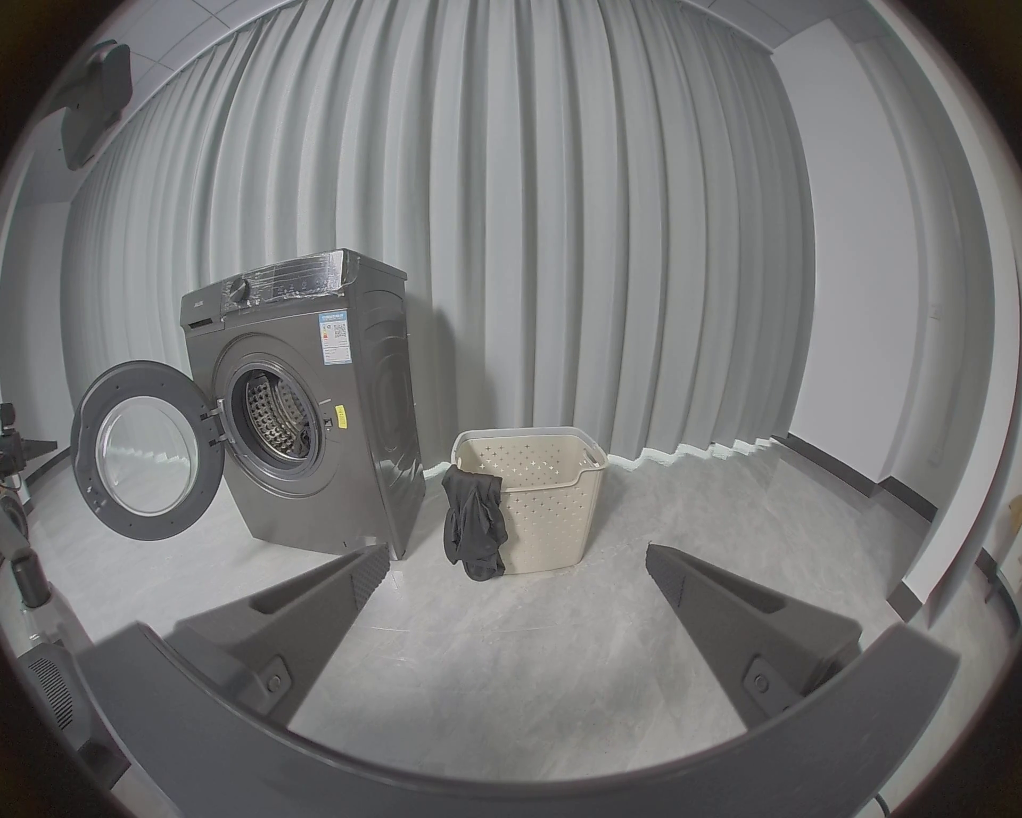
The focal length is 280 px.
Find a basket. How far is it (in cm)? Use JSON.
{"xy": [538, 490], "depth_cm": 63.6}
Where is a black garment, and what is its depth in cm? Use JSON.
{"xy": [473, 521], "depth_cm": 57.3}
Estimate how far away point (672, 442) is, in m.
1.308
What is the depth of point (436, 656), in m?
0.487
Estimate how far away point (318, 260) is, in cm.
46.0
